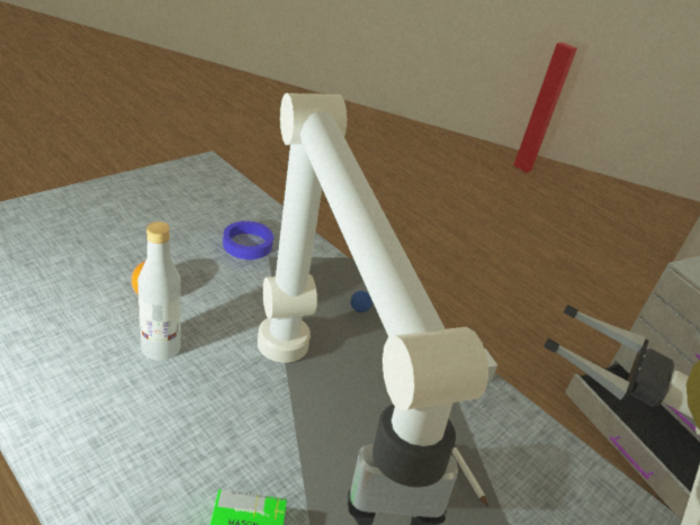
Question: The surface at x=100, y=443 is how far from the camera in centimetres?
Answer: From the lens, the surface at x=100, y=443 is about 85.8 cm away.

Question: Guess how far the surface at x=338, y=259 is from the lens. Answer in centimetres.
Answer: Judging by eye, the surface at x=338, y=259 is 127.4 cm from the camera.

Question: The pencil seen at x=469, y=476 is how far from the bottle seen at x=160, y=297 in centimetres?
Answer: The bottle seen at x=160, y=297 and the pencil seen at x=469, y=476 are 50.8 cm apart.

Question: Which one is closer up, the bottle seen at x=160, y=297 or the surface at x=54, y=198?
Answer: The nearer to the camera, of the bottle seen at x=160, y=297 and the surface at x=54, y=198, is the bottle seen at x=160, y=297.

Question: Work out how far the ball seen at x=361, y=301 is from the camera's viewpoint. Answer in centimetres.
Answer: From the lens, the ball seen at x=361, y=301 is about 112.9 cm away.

